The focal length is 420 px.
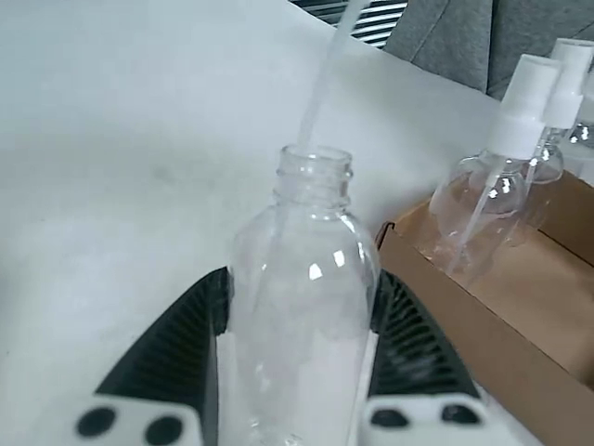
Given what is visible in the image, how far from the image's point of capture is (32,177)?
0.306 m

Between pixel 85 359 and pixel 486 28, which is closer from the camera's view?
pixel 85 359

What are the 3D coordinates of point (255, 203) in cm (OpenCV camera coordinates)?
(-3.8, -1.6, 32.4)

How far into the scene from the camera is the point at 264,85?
470mm

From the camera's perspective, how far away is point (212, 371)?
96 mm

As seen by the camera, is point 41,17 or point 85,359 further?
point 41,17

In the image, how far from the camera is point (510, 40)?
40.3 centimetres

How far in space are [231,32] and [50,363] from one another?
47.4cm

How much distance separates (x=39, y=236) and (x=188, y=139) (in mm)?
149

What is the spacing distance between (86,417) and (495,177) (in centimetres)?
19.6

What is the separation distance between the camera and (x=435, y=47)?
0.458m

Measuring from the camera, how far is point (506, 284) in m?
0.289

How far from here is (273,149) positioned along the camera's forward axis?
15.01 inches

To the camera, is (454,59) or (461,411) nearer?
(461,411)

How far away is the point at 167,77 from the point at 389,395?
0.441 m

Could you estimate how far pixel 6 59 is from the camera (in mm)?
424

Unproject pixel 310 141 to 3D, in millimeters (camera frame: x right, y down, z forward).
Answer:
(5, -77, 396)
